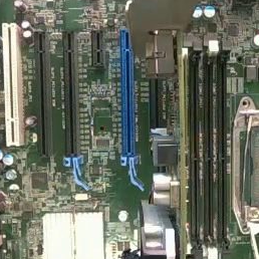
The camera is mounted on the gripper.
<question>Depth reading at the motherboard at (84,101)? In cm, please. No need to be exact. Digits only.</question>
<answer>29</answer>
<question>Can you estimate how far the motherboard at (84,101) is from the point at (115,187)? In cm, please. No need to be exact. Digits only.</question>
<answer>7</answer>
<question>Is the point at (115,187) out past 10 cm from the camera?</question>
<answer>Yes</answer>
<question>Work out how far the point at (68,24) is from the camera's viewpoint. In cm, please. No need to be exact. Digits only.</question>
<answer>29</answer>
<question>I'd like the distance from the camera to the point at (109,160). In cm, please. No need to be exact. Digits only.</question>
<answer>29</answer>
